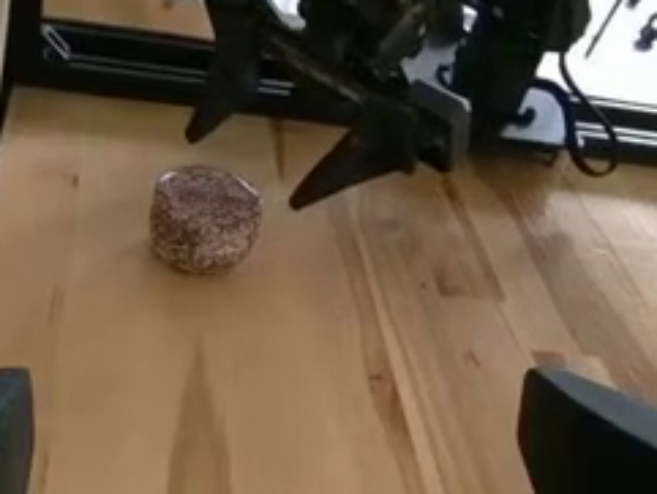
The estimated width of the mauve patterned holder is 6.1 centimetres.
